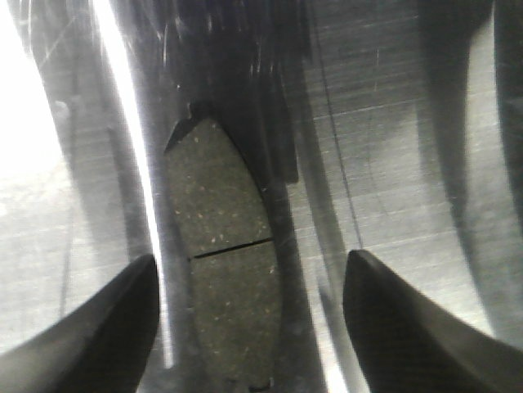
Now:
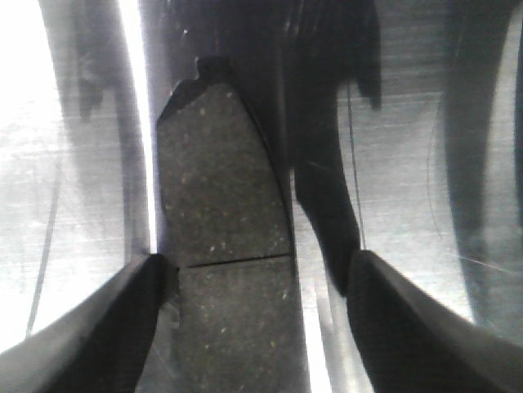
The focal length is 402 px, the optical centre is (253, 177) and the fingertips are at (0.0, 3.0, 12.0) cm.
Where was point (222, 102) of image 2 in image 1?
[210, 131]
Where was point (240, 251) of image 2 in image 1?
[234, 240]
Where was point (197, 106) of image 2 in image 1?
[192, 136]
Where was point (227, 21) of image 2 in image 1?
[208, 75]
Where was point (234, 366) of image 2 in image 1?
[239, 332]
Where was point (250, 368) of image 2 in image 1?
[252, 333]
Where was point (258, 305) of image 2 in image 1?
[252, 280]
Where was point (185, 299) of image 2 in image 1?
[197, 281]
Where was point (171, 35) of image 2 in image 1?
[168, 90]
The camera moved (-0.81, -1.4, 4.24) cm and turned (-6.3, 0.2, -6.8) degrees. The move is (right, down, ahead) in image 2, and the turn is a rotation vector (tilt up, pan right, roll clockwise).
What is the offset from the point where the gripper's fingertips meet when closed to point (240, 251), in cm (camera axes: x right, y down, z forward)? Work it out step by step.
Match in image 1: (234, 240)
Lens distortion: small
With the camera's turn undone = (234, 240) rotated by (6.3, -0.2, 6.8) degrees = (228, 193)
Disparity in y = 193 - 251 = -58 px
Pixels from centre = 193 - 177 = 16 px
Depth = (focal length * move down - pixels from centre * move ahead) / disparity = (402 * (-1.4) - 16 * 4.24) / (-58) = (-562.8 - 67.84) / (-58) = -630.64 / (-58) = 10.9 cm
Right of the camera = (x - centre x) * depth / focal length = (240 - 253) * 10.9 / 402 = -0.4 cm
Down from the camera = (y - centre y) * depth / focal length = (251 - 177) * 10.9 / 402 = 2.0 cm
Offset = (right, down, depth) - fingertips = (-0.4, 2.0, 10.9) - (0.0, 3.0, 12.0) = (-0.4, -1.0, -1.1) cm
Between the fingers? maybe
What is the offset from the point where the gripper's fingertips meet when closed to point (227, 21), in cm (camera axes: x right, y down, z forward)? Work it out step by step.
Match in image 1: (208, 75)
Lens distortion: small, but the parallax is too slight for a reliable depth
Depth by eye: about 11.0 cm
Right of the camera = (x - centre x) * depth / focal length = (227 - 253) * 11.0 / 402 = -0.7 cm
Down from the camera = (y - centre y) * depth / focal length = (21 - 177) * 11.0 / 402 = -4.3 cm
Offset = (right, down, depth) - fingertips = (-0.7, -4.3, 11.0) - (0.0, 3.0, 12.0) = (-0.7, -7.3, -1.0) cm
Between the fingers? no
